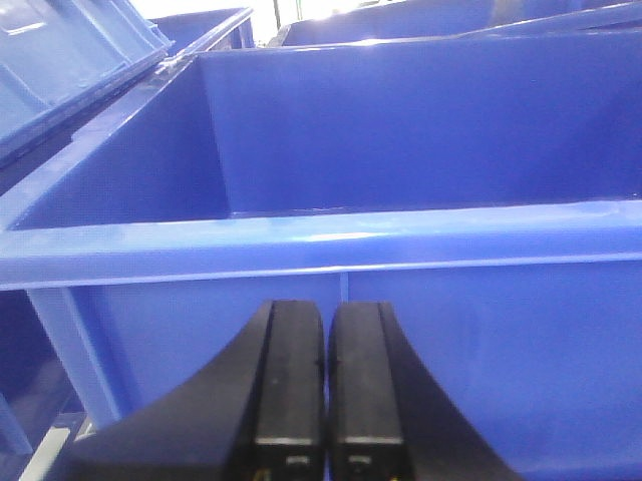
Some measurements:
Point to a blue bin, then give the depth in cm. (301, 247), 17 cm
